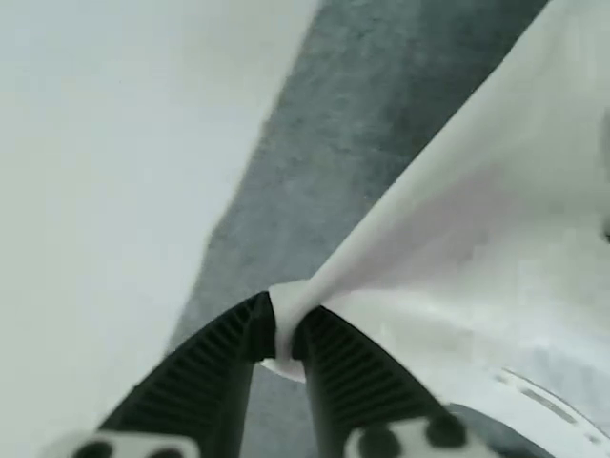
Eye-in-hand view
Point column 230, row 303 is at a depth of 37.5 cm.
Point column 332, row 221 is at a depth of 30.9 cm.
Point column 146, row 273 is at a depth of 40.0 cm.
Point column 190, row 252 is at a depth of 40.3 cm.
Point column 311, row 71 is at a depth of 32.3 cm.
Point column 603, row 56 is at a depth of 19.7 cm.
